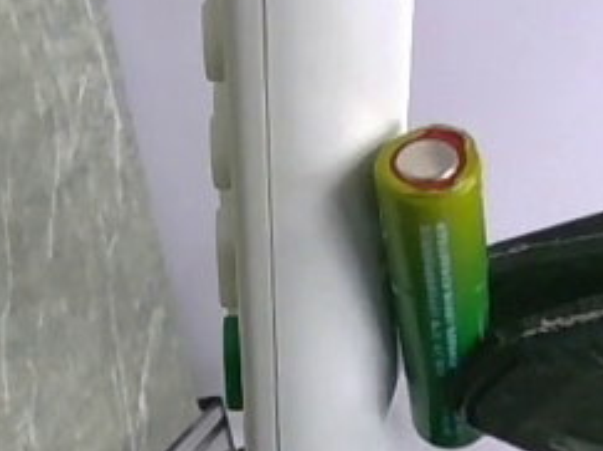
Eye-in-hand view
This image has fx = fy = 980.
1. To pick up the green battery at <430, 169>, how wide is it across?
1.0 centimeters wide.
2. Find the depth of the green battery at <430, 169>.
Depth: 9.8 centimeters.
